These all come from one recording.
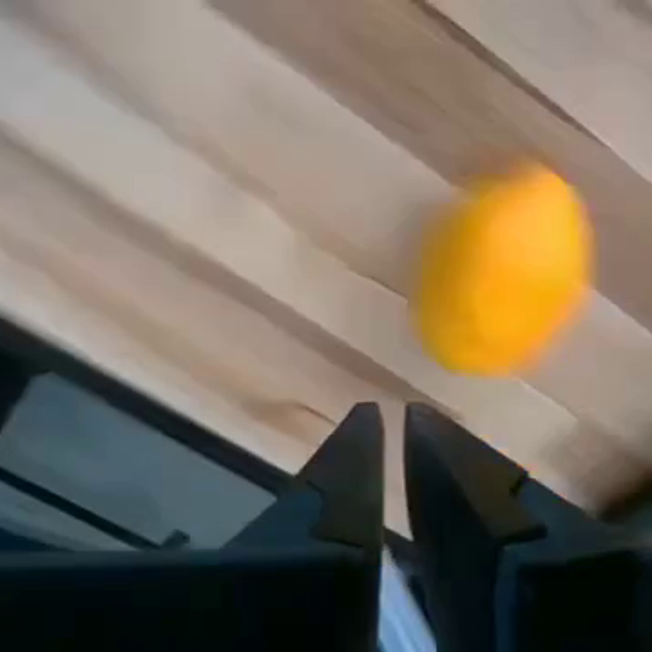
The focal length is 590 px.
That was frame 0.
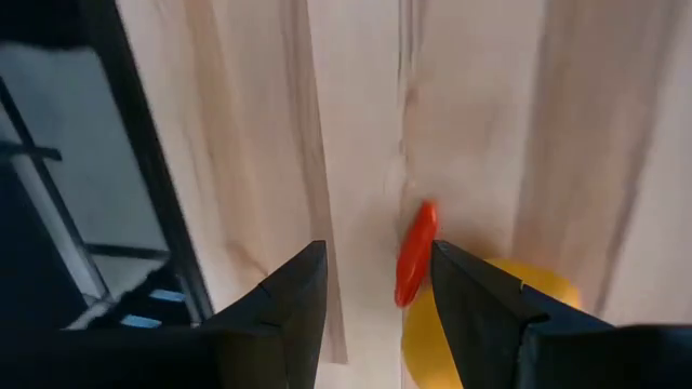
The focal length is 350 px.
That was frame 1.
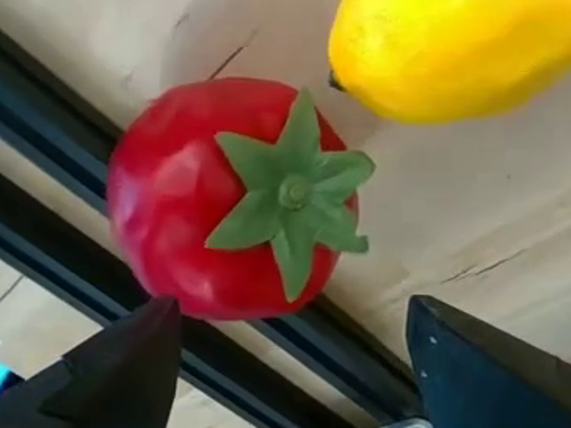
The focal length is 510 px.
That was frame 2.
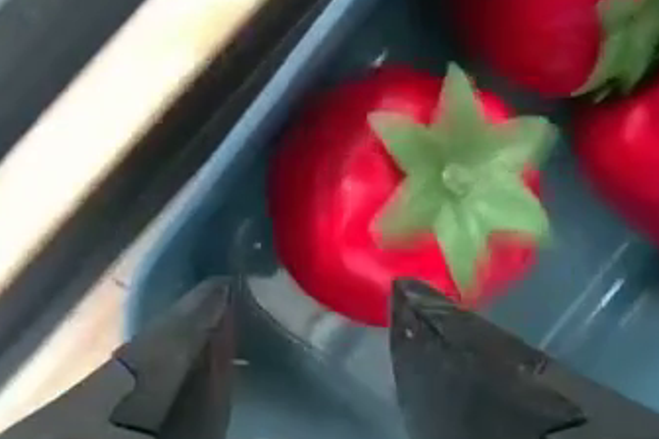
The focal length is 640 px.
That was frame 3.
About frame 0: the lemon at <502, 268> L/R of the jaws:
Right.
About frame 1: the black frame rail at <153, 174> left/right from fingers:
12.7 centimeters to the left.
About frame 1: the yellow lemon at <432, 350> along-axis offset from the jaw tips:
2.0 centimeters.
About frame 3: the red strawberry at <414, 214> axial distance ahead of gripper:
3.4 centimeters.
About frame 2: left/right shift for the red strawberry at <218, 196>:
1.8 centimeters to the left.
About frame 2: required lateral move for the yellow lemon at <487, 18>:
Right.
